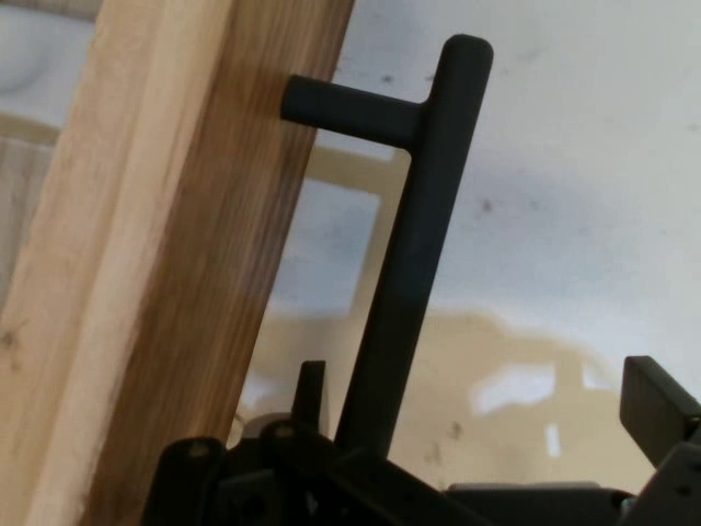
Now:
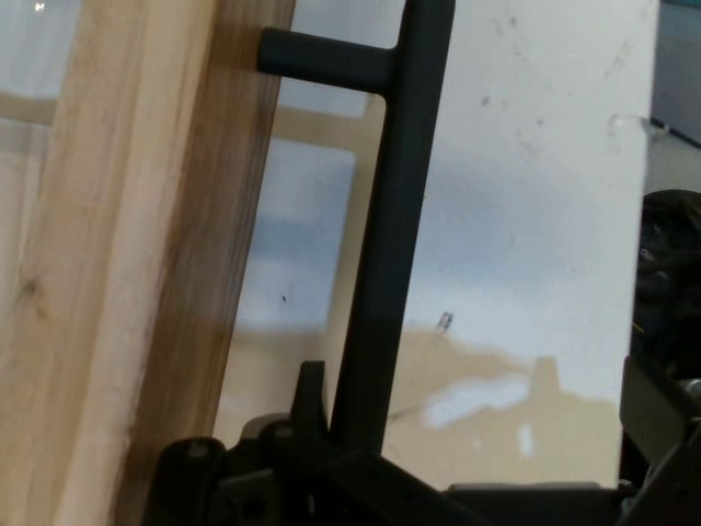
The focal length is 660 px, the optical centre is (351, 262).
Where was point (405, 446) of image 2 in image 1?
out of view
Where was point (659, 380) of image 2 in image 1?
on the gripper
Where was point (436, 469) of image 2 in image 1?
out of view
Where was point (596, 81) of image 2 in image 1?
out of view
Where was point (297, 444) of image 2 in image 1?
on the gripper
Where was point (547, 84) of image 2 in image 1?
out of view
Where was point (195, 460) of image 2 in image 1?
on the gripper
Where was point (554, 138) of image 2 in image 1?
out of view
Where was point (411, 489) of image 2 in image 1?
on the gripper
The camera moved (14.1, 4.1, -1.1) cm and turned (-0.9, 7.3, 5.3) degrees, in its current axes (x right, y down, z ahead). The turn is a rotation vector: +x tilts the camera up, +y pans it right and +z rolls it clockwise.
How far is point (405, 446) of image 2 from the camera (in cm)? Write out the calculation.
Match in image 1: out of view, so can't triangulate
Estimated depth ≈ 25.1 cm
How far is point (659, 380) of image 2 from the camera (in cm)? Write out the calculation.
Match in image 1: it moves with the camera, so can't triangulate
Estimated depth ≈ 15.3 cm
